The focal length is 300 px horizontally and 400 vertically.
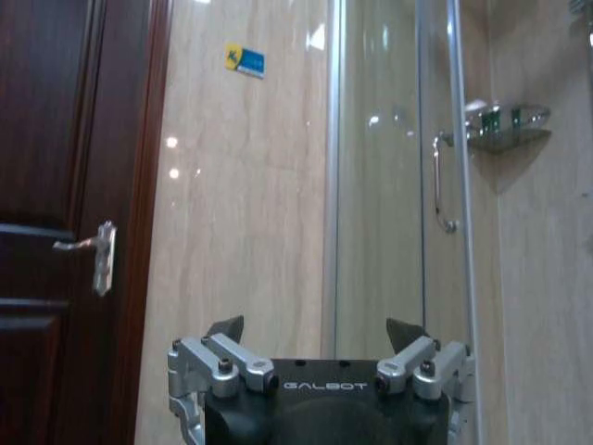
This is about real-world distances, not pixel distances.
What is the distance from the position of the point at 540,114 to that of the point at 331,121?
85.9cm

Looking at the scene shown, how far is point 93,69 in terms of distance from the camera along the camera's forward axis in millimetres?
852

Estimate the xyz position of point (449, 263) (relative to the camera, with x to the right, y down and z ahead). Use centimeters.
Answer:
(28.8, 6.1, 58.6)

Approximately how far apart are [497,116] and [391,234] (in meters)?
0.85

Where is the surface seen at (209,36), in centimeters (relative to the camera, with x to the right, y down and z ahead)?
(-27.4, -41.4, 89.6)

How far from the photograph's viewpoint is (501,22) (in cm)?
139.1

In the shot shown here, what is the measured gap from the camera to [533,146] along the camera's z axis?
122.1 centimetres

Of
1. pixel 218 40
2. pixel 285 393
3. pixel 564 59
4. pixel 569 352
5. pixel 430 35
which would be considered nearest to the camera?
pixel 285 393

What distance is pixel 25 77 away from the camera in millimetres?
791

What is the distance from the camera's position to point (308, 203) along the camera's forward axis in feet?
3.14

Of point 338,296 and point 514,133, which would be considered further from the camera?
point 514,133

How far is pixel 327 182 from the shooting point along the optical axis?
0.98 meters

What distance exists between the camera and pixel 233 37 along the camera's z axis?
3.036ft

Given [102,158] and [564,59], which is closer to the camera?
[102,158]

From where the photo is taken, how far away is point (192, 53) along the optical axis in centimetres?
87.1

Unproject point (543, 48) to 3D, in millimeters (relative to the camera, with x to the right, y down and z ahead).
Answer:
(977, -525, 1223)

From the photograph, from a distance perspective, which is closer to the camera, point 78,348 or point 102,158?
point 78,348

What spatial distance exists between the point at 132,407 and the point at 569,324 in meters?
1.37

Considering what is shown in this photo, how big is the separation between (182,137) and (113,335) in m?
0.42

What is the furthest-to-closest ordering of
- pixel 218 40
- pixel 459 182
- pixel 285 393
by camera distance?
pixel 218 40
pixel 459 182
pixel 285 393

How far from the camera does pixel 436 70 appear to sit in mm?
657

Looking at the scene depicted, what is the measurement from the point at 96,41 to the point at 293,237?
709 mm

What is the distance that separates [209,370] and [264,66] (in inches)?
36.51
